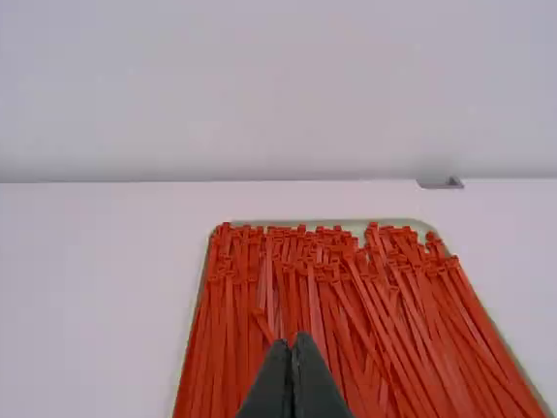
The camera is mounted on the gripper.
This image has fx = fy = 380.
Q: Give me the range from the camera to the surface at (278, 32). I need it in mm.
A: 485 millimeters
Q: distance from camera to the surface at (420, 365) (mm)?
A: 281 millimeters
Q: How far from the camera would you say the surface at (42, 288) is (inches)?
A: 14.3 inches
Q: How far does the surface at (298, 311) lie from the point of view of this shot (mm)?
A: 328 millimeters
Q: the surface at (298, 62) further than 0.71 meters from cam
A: no
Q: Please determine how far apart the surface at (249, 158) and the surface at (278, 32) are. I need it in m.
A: 0.177 meters
